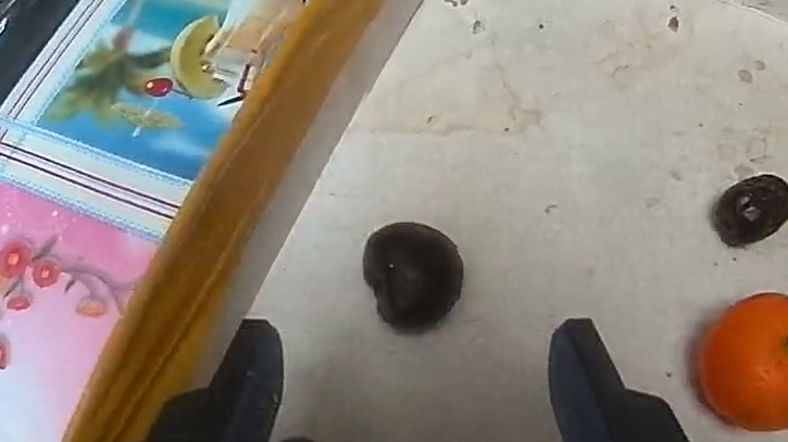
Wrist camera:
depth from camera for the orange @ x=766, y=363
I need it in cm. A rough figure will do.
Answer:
13
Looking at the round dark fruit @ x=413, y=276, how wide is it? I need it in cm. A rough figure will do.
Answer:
2
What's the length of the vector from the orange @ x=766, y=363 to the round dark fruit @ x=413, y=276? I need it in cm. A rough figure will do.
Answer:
9
